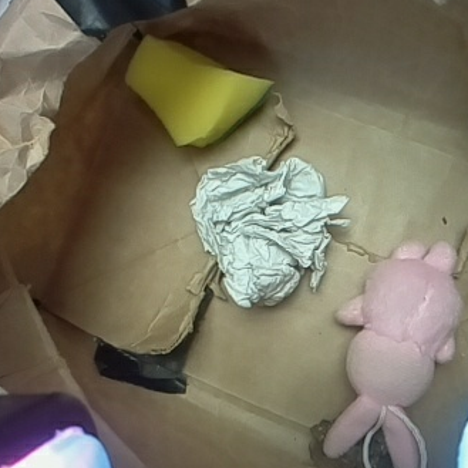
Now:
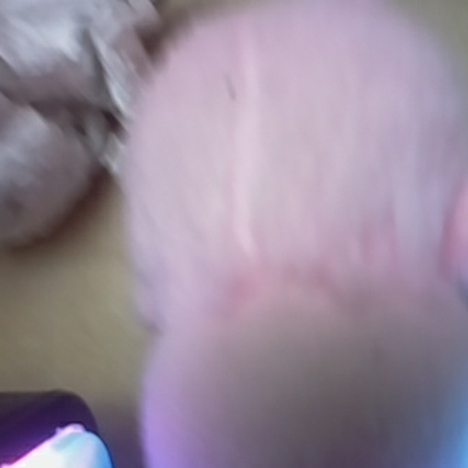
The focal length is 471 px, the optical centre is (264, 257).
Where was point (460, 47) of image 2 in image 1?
[424, 246]
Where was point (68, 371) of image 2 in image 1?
[276, 348]
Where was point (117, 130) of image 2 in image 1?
[308, 270]
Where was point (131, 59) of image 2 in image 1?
[320, 253]
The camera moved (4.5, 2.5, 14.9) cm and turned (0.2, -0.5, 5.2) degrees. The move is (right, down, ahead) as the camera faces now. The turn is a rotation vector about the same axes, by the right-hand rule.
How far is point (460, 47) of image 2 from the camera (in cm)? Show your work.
Match in image 1: (424, 246)
Lens distortion: too large to triangulate
Depth by eye: about 7.9 cm
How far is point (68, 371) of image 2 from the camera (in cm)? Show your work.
Match in image 1: (276, 348)
Lens distortion: small
With the camera's turn undone = (276, 348) rotated by (-0.2, 0.5, -5.2) degrees = (288, 348)
Disparity in x = 288 - 68 = 220 px
Pixels from centre = 288 - 264 = 24 px
Depth = (focal length * move right - pixels from centre * move ahead) / disparity = (471 * 4.5 - 24 * 14.9) / 220 = (2119.5 - 357.6) / 220 = 1761.9 / 220 = 8.0 cm
